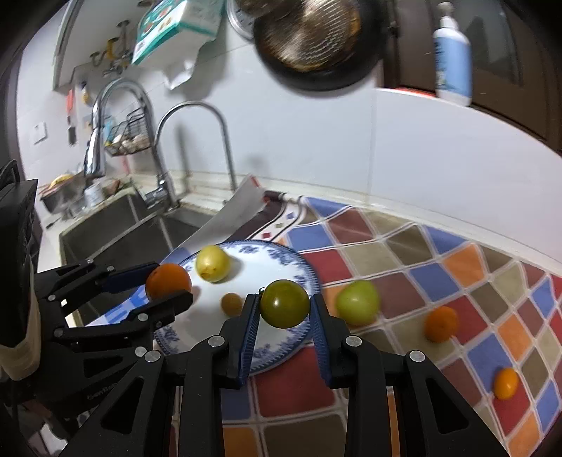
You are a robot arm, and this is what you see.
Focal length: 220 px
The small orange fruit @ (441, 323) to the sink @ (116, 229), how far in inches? 29.7 inches.
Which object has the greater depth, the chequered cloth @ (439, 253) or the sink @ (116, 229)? The sink.
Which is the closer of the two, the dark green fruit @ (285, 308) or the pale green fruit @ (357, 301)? The dark green fruit.
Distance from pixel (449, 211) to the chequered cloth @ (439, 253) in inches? 2.9 inches.
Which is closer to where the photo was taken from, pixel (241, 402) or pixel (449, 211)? Pixel (241, 402).
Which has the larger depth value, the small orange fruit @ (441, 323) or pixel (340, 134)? Pixel (340, 134).
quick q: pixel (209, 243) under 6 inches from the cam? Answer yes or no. No.
